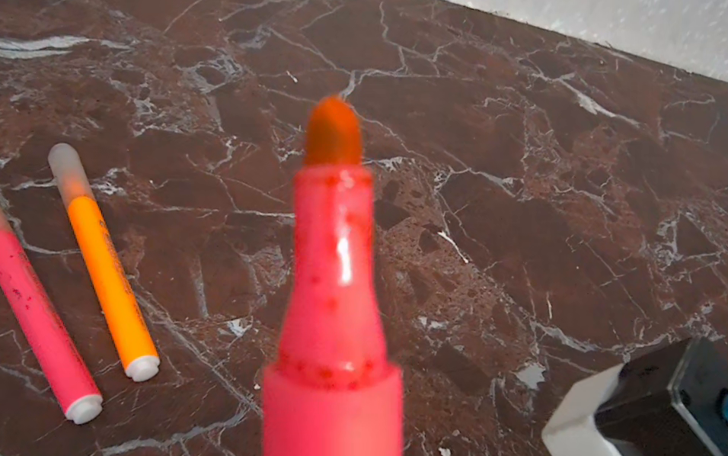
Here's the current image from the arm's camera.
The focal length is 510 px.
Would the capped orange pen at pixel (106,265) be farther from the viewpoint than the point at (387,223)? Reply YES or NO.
NO
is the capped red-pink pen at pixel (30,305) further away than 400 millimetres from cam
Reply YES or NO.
NO
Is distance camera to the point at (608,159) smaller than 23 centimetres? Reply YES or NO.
NO
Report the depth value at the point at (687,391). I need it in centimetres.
Estimated at 13.1 centimetres.
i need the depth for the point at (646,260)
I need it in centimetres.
Looks like 39.7 centimetres.
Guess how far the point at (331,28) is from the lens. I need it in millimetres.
It's roughly 449 millimetres from the lens.
